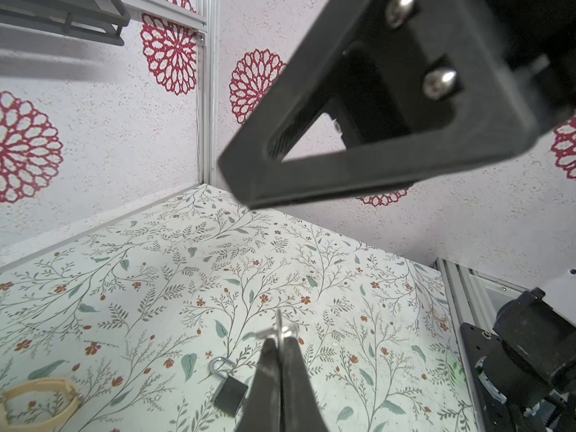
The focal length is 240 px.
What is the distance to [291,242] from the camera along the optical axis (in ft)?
1.936

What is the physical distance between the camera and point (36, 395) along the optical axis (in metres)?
0.259

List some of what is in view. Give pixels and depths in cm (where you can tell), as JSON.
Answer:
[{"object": "key", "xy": [279, 331]}, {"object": "black padlock", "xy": [231, 391], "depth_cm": 28.9}]

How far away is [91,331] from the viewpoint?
0.328 metres

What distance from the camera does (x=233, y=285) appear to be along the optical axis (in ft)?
1.449

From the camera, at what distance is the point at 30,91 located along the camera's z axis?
0.388 m

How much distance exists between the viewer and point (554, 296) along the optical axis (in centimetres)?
28.5

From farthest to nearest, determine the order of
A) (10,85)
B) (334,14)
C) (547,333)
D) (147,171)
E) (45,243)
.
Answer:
(147,171) → (45,243) → (10,85) → (547,333) → (334,14)

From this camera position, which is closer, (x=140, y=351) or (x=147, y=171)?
(x=140, y=351)

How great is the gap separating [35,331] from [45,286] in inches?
3.40

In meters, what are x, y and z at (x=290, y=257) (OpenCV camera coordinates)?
(0.003, 0.087, 0.536)

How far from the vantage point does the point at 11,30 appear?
34.7 centimetres

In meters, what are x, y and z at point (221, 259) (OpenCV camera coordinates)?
(-0.138, 0.083, 0.499)

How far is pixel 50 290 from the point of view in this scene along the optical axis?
1.208 ft

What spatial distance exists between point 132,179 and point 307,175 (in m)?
0.673

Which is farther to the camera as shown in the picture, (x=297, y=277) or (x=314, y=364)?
(x=297, y=277)

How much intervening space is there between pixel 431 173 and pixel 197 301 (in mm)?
412

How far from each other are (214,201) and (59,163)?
33.6cm
